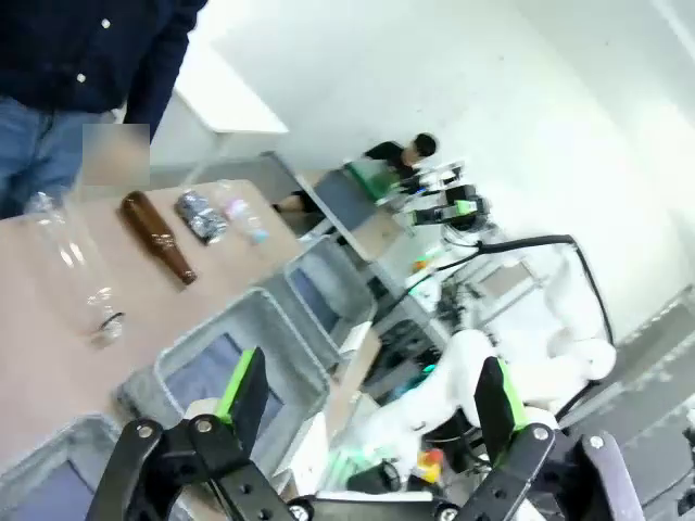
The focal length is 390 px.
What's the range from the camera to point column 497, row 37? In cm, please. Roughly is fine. 276
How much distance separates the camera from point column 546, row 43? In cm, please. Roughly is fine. 266
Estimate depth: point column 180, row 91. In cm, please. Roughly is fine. 109
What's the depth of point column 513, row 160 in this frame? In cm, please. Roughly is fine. 309
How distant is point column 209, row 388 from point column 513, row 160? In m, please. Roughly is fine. 3.21
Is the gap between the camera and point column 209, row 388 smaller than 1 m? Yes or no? Yes.
